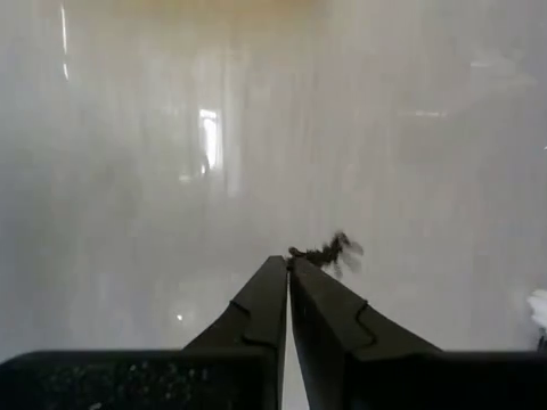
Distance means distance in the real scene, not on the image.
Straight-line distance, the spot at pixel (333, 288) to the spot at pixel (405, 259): 118 millimetres.
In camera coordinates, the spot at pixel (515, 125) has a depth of 208 millimetres.
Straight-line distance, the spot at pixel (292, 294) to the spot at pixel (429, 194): 126 millimetres.
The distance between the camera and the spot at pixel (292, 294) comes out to 93 millimetres.
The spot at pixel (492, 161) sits 204 millimetres from the camera.
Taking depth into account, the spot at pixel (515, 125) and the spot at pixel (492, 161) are 25 millimetres apart.
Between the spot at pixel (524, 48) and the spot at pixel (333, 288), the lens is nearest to the spot at pixel (333, 288).
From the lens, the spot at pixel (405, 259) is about 189 millimetres away.
